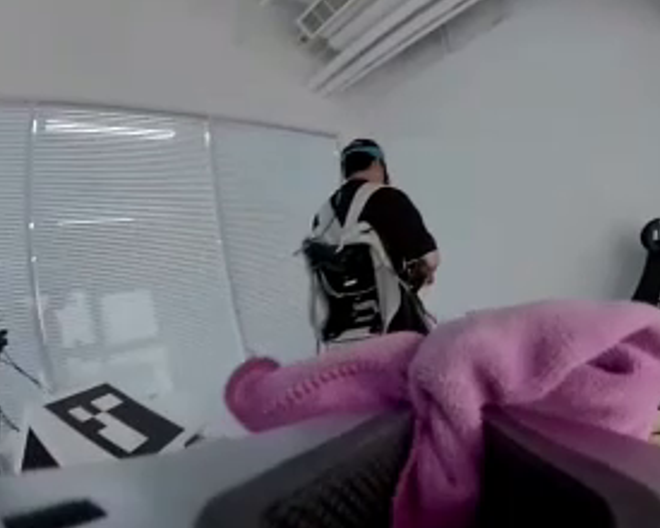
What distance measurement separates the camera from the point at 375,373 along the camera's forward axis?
0.11 m

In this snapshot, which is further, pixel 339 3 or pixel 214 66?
pixel 214 66

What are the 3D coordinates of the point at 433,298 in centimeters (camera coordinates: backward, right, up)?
(-262.0, 75.1, -26.9)

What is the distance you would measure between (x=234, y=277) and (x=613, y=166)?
2.39m

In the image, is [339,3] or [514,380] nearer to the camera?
[514,380]

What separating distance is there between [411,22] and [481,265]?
173.1cm

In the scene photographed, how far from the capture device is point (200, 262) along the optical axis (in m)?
2.31

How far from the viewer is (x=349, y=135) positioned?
9.934 feet

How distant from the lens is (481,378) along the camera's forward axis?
0.10 metres

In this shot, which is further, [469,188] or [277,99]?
[277,99]

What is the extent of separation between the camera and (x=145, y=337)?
2090mm

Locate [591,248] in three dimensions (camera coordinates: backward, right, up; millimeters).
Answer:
(-1680, 1450, 66)

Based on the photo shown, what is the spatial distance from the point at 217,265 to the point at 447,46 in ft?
7.24

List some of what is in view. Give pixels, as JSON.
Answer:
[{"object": "person", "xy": [358, 248]}]

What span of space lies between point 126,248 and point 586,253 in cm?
263.5

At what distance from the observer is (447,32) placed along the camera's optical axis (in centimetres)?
227.5

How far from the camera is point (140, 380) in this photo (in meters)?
2.04

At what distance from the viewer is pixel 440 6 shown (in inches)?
75.14
